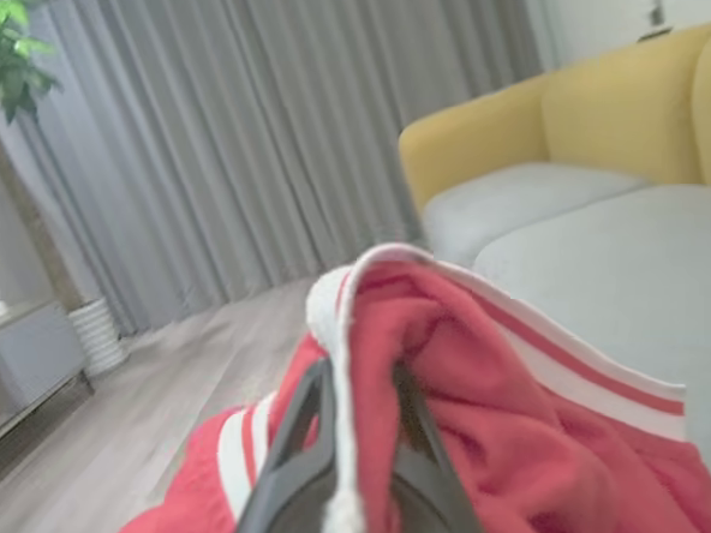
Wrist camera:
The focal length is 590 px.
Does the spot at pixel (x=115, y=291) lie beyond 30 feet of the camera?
No

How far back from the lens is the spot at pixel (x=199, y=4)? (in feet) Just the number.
11.6

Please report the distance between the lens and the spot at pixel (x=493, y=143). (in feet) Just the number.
9.0

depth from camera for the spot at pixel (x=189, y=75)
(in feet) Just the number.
11.9

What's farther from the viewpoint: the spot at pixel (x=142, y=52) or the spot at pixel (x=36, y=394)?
spot at pixel (x=142, y=52)

